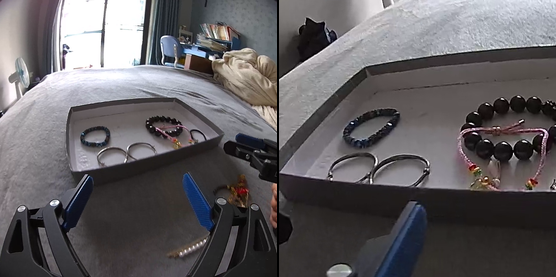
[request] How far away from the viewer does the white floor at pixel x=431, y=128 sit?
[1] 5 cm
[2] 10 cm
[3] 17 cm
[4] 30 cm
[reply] 4
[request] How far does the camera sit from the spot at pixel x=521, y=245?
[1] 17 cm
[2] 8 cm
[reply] 1
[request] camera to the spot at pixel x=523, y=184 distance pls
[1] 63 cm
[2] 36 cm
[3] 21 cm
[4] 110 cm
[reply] 3
